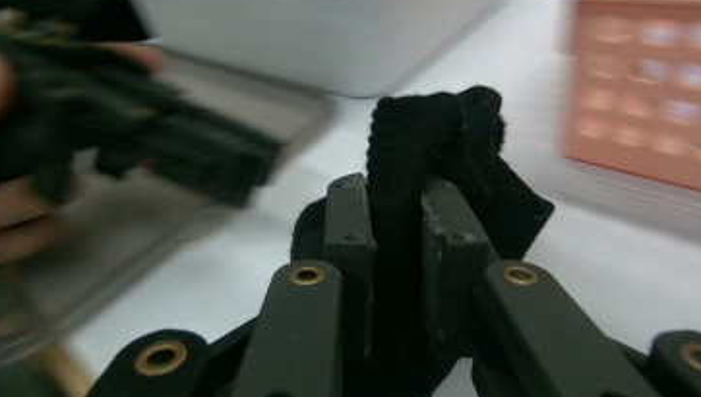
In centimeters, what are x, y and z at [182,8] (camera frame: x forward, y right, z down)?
(34.5, -13.9, -15.8)

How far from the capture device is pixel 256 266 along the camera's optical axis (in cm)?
19.7

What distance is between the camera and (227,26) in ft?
1.05

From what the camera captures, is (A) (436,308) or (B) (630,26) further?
(B) (630,26)

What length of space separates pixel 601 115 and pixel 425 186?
131 millimetres

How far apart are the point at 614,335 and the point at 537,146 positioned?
11.0cm

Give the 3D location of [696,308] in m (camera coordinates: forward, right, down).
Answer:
(0.143, 0.119, 0.038)

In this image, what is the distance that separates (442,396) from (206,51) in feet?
1.12

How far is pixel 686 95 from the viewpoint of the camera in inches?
6.15

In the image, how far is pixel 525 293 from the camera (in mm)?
64

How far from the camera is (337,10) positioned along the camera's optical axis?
245 millimetres

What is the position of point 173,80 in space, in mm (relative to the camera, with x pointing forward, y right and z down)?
(370, -156, -104)

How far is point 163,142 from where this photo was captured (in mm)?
150

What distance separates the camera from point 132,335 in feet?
0.59

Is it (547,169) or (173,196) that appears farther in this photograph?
(173,196)

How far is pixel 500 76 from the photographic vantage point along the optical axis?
28.1 cm

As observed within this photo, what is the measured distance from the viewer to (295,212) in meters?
0.22

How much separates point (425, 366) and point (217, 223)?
16.2 centimetres

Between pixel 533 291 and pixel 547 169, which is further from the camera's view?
pixel 547 169

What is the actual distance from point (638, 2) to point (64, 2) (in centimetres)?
22.7

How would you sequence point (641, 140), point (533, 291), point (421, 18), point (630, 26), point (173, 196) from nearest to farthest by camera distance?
1. point (533, 291)
2. point (630, 26)
3. point (641, 140)
4. point (173, 196)
5. point (421, 18)

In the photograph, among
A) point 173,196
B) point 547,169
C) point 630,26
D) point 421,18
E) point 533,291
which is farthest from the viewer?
point 421,18

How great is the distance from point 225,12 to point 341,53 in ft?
0.36
